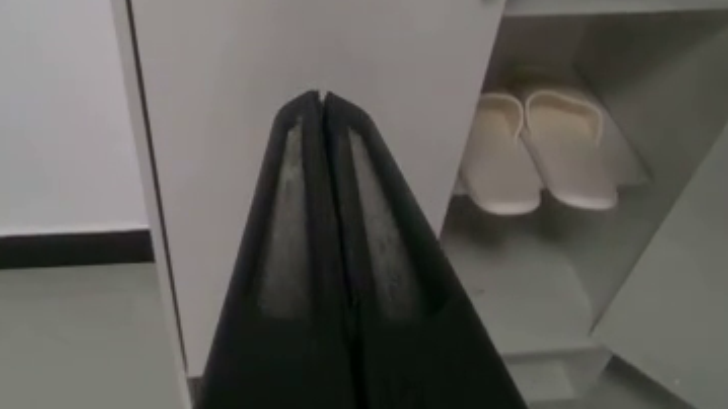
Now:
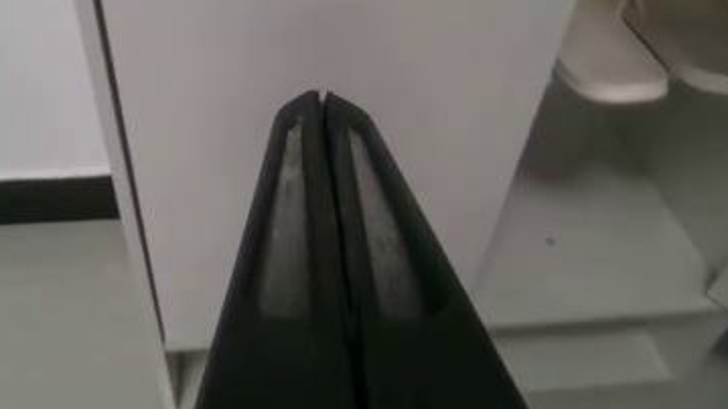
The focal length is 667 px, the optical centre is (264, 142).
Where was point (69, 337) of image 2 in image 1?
[112, 358]
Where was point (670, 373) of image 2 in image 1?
[574, 393]
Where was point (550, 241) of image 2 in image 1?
[479, 291]
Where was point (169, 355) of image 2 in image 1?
[190, 381]
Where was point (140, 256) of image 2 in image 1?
[180, 315]
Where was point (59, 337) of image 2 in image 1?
[104, 358]
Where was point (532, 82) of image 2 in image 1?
[440, 210]
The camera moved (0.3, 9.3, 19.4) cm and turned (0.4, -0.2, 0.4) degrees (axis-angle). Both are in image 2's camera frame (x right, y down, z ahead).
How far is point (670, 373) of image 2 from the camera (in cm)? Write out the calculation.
Same point in image 1: (574, 393)
Lens distortion: small
With the camera's turn undone = (574, 393) rotated by (-0.4, 0.2, -0.4) degrees = (579, 397)
Disparity in x = 579 − 670 = -91 px
Pixels from centre = 579 − 264 = 315 px
Depth = (focal length × move right − pixels from centre × move ahead) ÷ disparity = (667 × 0.3 − 315 × 19.4) ÷ (-91) = (200.1 − 6111) ÷ (-91) = -5910.9 ÷ (-91) = 65.0 cm
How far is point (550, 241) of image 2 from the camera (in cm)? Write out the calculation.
Same point in image 1: (479, 291)
Lens distortion: small
With the camera's turn undone = (479, 291) rotated by (-0.4, 0.2, -0.4) degrees = (483, 295)
Disparity in x = 483 − 550 = -67 px
Pixels from centre = 483 − 264 = 219 px
Depth = (focal length × move right − pixels from centre × move ahead) ÷ disparity = (667 × 0.3 − 219 × 19.4) ÷ (-67) = (200.1 − 4248.6) ÷ (-67) = -4048.5 ÷ (-67) = 60.4 cm
